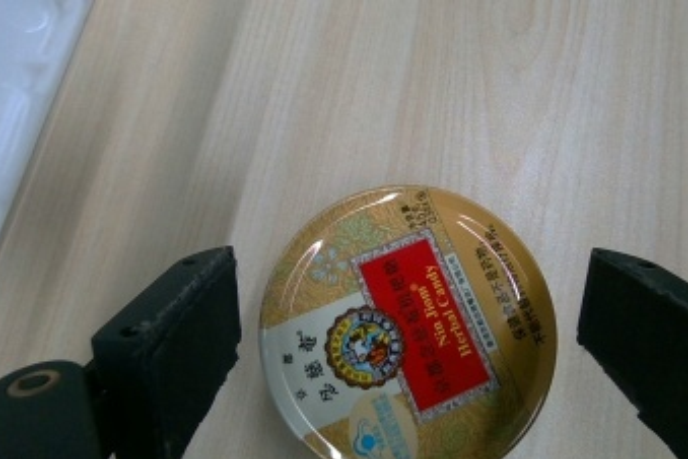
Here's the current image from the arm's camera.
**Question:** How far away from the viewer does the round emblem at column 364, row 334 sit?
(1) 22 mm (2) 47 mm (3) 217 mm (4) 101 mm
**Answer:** 4

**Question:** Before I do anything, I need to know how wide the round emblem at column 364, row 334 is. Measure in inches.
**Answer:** 0.7 in.

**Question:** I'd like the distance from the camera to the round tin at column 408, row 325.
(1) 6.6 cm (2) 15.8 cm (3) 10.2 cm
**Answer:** 3

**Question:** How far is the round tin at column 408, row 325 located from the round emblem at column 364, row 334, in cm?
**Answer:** 1.1 cm.

